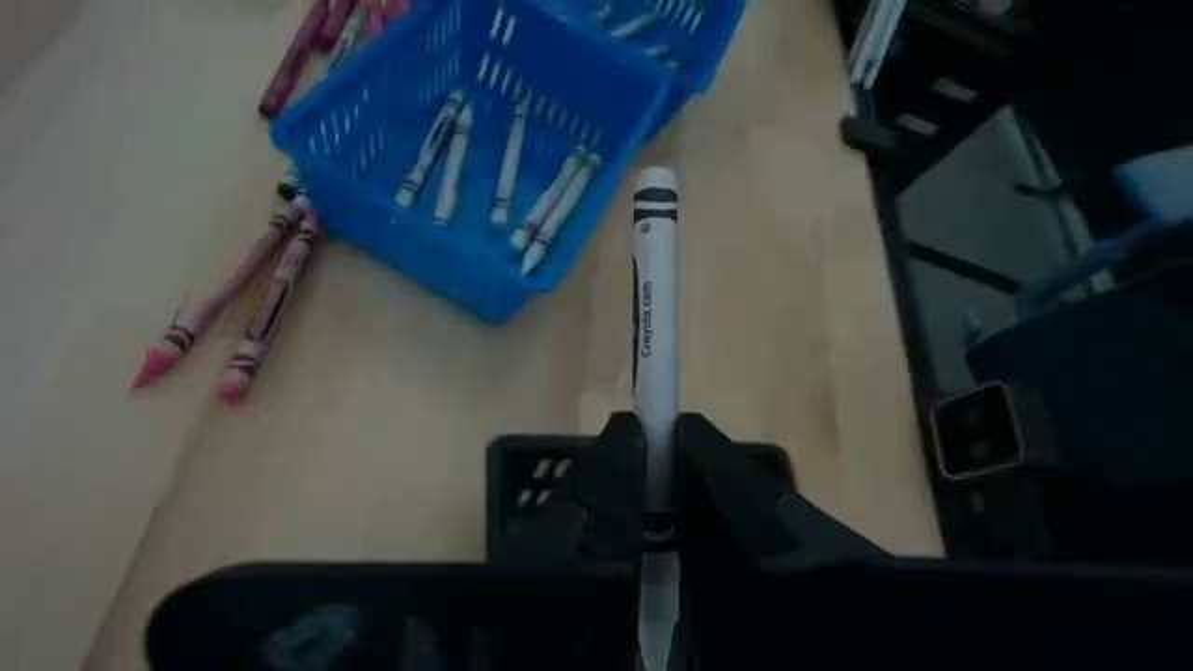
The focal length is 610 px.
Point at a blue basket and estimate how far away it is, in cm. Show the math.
Location: (349, 133)
Endpoints: (342, 65), (600, 219)
Size in pixels = sqrt((600 - 342)^2 + (219 - 65)^2) = 300 px
Physical size: about 11.4 cm
Depth = focal length * physical size / size in pixels = 610 * 11.4 / 300 = 23.2 cm
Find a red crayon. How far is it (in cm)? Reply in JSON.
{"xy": [301, 49], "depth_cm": 29.3}
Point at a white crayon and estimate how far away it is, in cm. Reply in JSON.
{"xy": [450, 189], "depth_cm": 28.0}
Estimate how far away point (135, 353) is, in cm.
21.1
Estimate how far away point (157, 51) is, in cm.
27.0
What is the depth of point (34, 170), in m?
0.228
